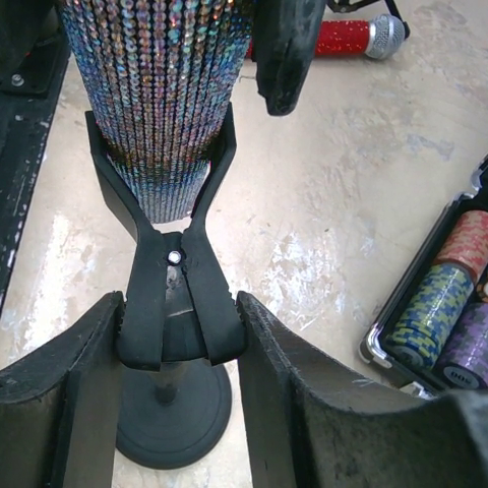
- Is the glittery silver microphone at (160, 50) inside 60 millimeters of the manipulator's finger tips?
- no
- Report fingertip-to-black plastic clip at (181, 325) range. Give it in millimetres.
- roughly 27 millimeters
